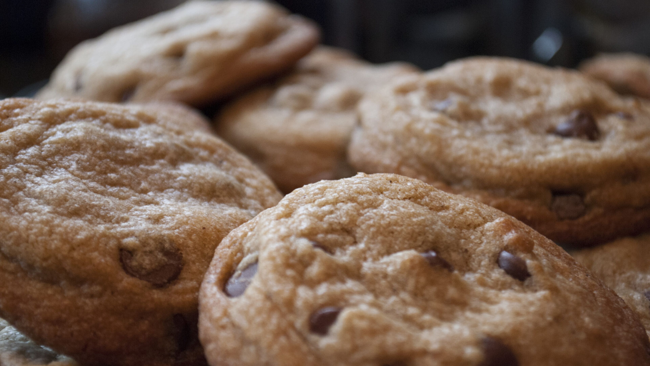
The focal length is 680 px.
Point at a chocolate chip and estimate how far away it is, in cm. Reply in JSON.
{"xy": [153, 262], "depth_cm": 13.3}
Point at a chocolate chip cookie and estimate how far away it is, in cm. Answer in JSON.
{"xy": [305, 116], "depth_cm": 20.8}
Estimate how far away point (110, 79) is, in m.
0.211
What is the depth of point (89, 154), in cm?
14.2
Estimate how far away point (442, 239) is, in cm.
13.1
